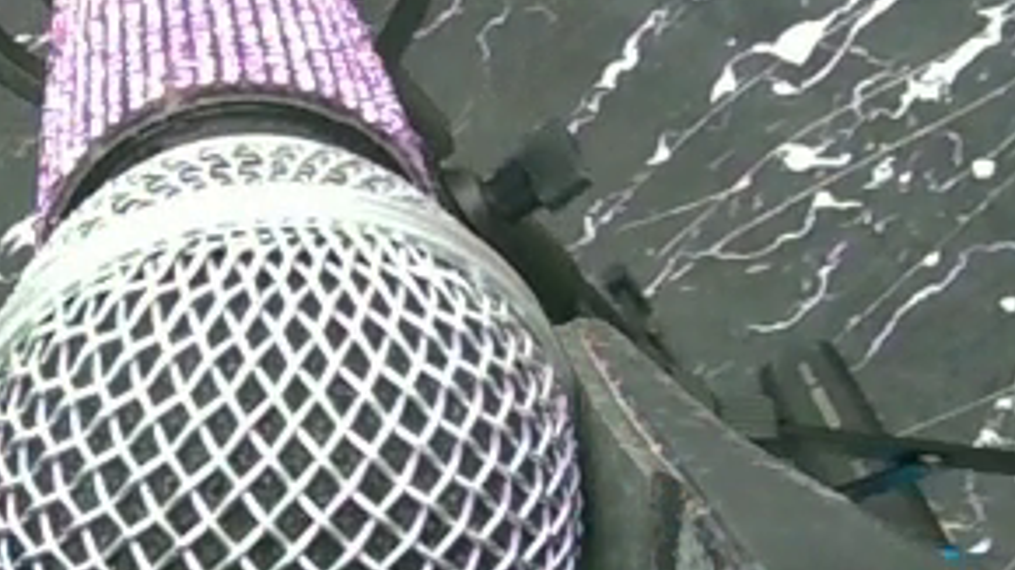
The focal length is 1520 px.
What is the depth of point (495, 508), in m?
0.104
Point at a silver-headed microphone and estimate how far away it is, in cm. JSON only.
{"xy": [267, 484], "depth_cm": 9.9}
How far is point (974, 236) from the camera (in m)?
0.460
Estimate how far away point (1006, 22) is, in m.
0.499
